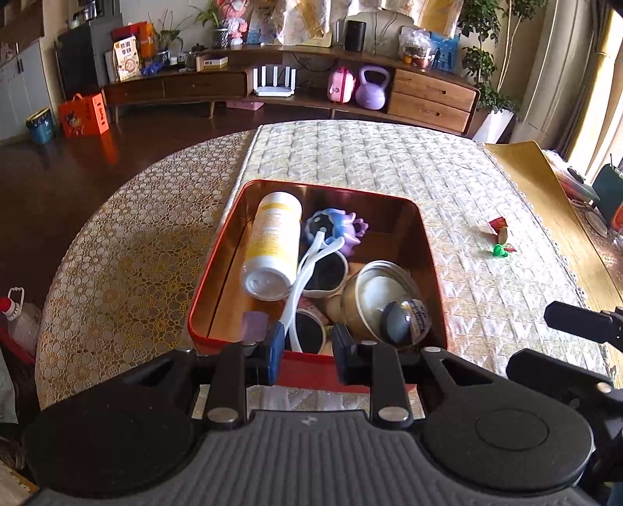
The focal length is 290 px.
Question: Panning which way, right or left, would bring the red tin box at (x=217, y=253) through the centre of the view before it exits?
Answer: left

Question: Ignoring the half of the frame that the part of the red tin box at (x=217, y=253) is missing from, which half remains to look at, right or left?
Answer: left

